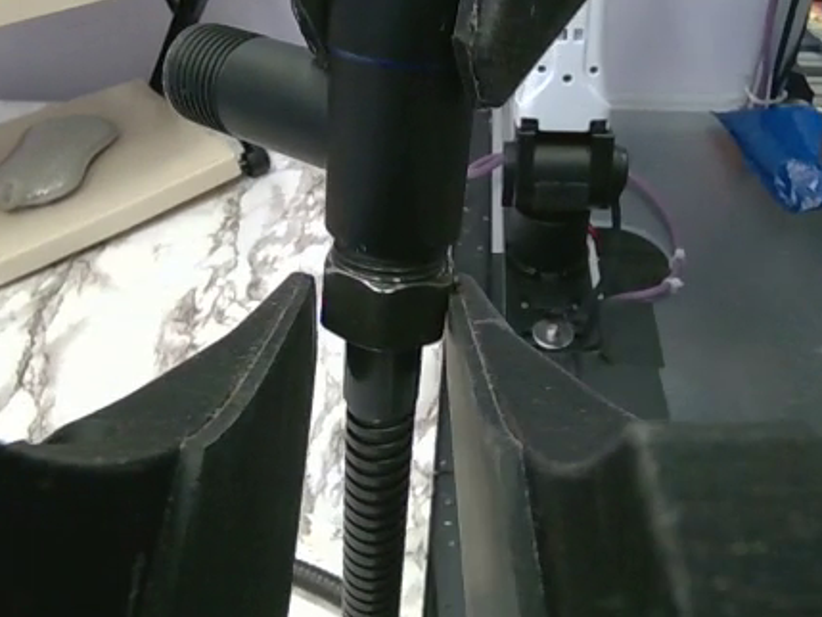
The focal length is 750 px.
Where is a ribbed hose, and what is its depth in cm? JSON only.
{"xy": [376, 449], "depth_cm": 14.5}
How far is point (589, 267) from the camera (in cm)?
60.9
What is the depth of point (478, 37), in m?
0.10
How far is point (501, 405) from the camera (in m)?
0.09
